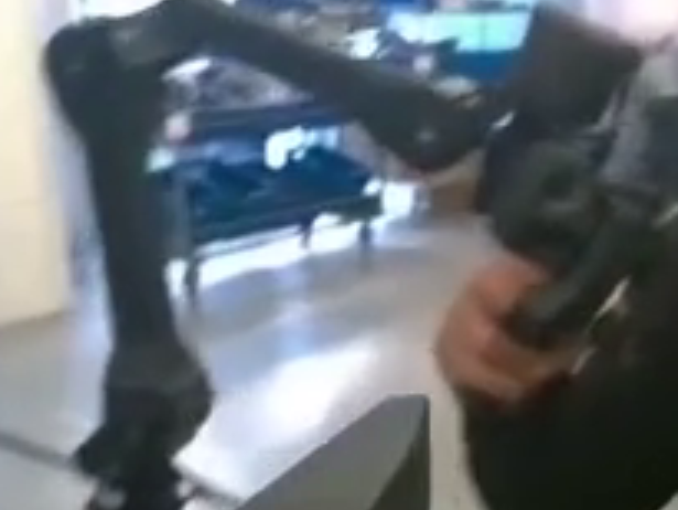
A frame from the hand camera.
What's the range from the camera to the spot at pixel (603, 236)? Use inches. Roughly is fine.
15 inches from the camera.
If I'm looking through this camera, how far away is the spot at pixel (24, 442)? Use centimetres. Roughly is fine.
About 353 centimetres.
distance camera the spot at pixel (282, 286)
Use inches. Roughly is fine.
Somewhere near 208 inches.
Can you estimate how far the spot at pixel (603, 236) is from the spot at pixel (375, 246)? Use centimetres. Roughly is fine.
About 547 centimetres.
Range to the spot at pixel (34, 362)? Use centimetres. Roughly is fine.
It's about 433 centimetres away.
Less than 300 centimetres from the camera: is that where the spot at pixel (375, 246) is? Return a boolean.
False
